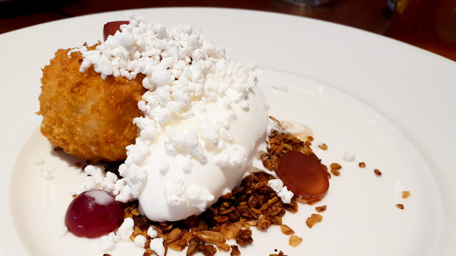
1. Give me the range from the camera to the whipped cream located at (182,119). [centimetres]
20.5 cm
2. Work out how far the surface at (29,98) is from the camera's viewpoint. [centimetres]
24.7 cm
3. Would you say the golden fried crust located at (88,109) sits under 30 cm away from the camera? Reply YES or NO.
YES
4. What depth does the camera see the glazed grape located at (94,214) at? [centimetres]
19.8 cm
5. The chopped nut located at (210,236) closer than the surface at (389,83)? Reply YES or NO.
YES
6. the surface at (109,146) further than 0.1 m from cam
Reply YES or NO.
YES
